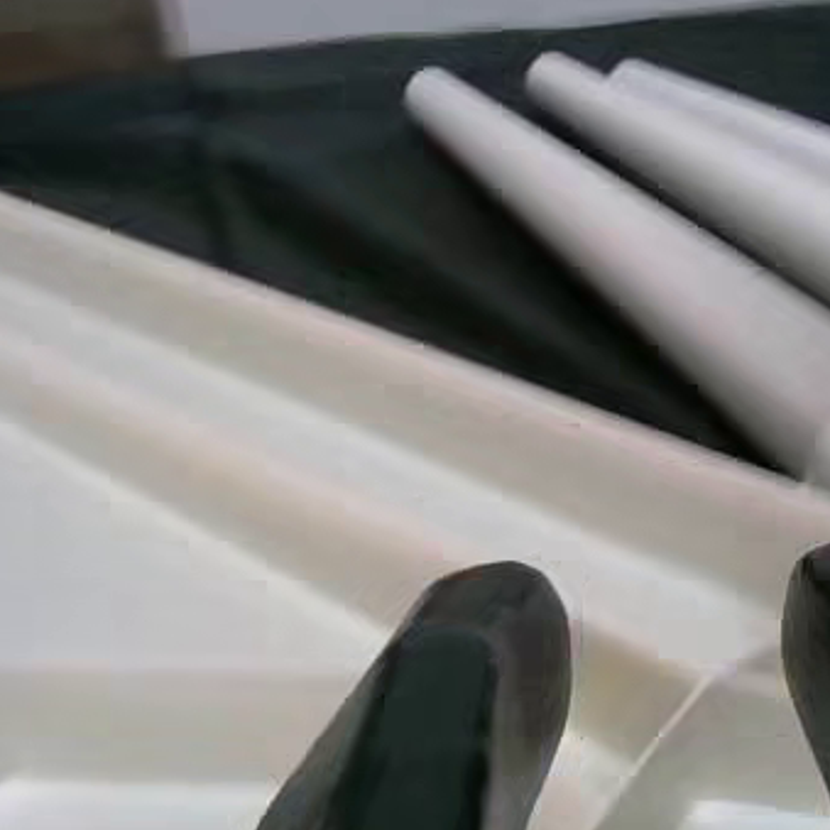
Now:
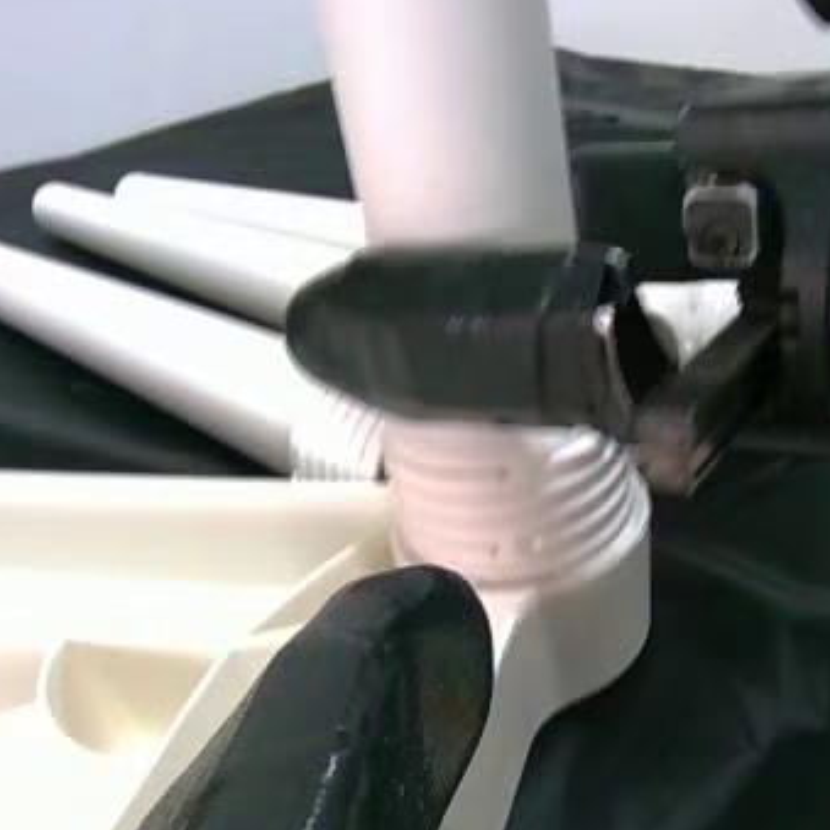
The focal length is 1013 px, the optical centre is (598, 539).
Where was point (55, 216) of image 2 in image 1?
[551, 88]
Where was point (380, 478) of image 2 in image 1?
out of view
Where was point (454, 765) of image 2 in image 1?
on the gripper
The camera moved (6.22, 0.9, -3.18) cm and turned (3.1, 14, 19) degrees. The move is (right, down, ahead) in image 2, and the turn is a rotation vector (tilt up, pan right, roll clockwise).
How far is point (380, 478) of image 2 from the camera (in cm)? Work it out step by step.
Same point in image 1: out of view, so can't triangulate
Depth: about 23.2 cm
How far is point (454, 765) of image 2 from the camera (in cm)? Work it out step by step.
Same point in image 1: it moves with the camera, so can't triangulate
Depth: about 9.4 cm
